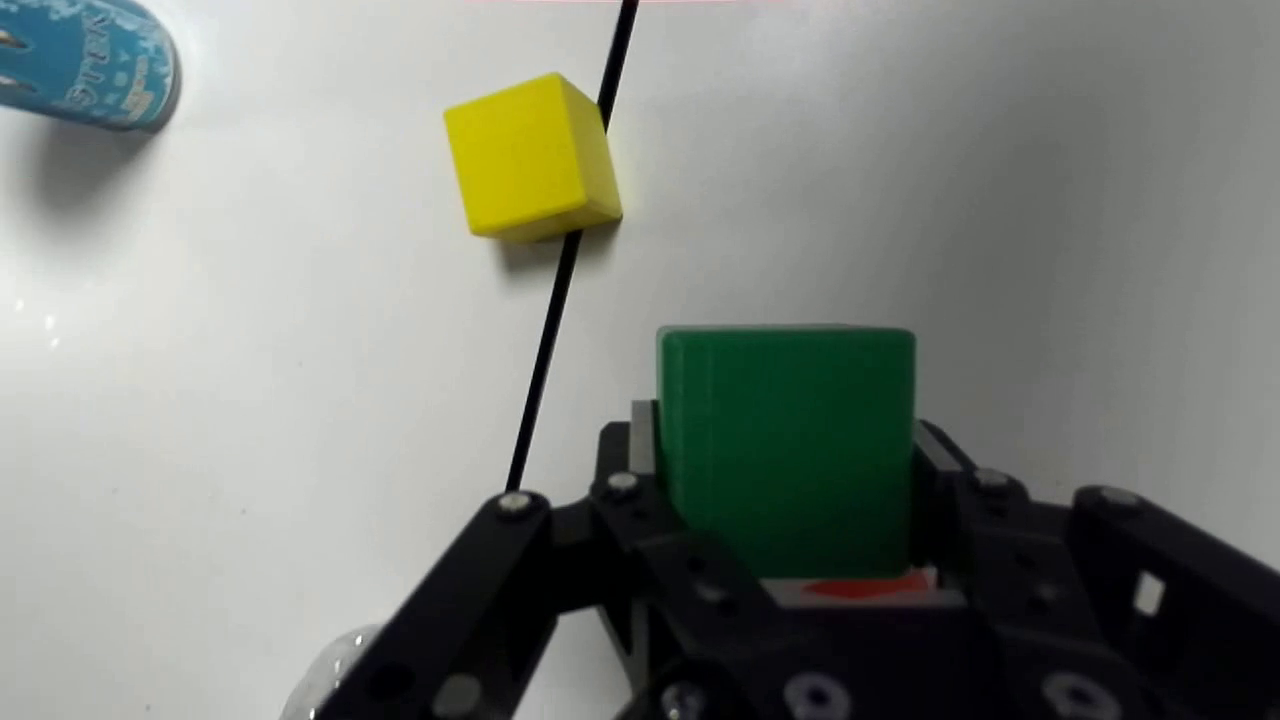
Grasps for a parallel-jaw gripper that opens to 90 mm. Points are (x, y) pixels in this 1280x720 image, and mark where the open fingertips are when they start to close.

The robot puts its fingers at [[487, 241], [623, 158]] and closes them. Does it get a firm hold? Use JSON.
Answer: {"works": true}

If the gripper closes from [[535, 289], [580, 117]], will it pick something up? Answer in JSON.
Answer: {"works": false, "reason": "finger_hits_object"}

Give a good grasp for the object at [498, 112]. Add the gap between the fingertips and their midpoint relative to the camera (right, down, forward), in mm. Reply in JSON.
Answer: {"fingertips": [[527, 71], [554, 264]], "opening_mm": 78, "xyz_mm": [-36, -78, 281]}

